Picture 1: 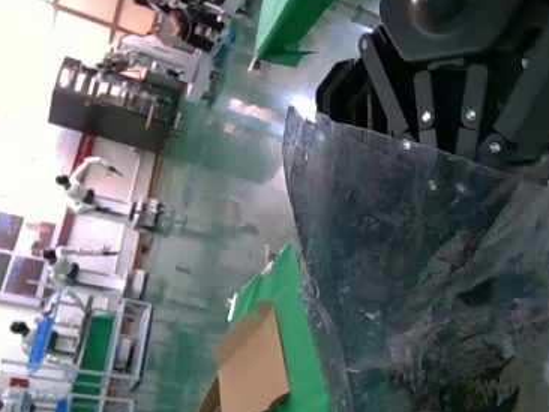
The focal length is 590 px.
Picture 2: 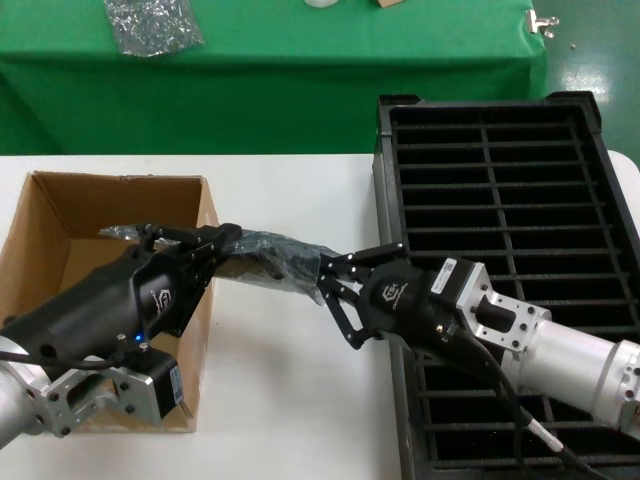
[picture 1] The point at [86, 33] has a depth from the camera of 27 feet.
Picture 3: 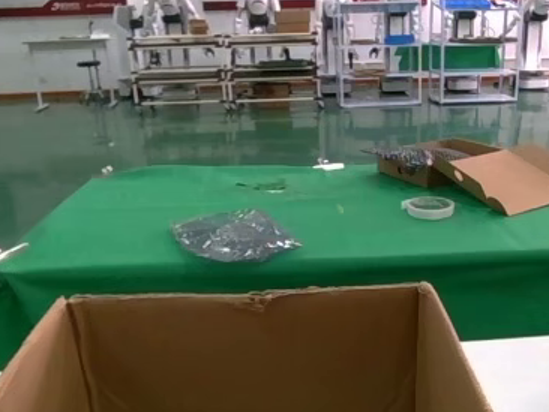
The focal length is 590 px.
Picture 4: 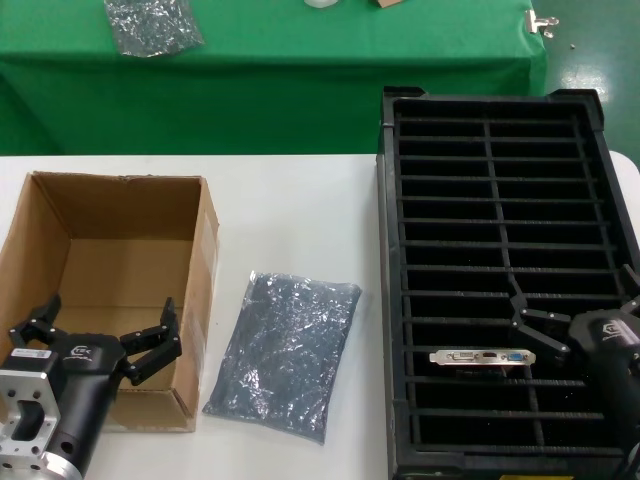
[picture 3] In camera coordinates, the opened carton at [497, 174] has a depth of 4 feet.
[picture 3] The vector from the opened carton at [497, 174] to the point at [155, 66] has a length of 21 feet.
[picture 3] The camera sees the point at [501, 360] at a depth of 2 feet.
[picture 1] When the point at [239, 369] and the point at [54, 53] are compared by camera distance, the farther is the point at [54, 53].
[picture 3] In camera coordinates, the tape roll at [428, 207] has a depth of 3 feet.
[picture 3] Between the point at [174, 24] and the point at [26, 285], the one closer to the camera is the point at [26, 285].
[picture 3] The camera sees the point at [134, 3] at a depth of 24 feet.
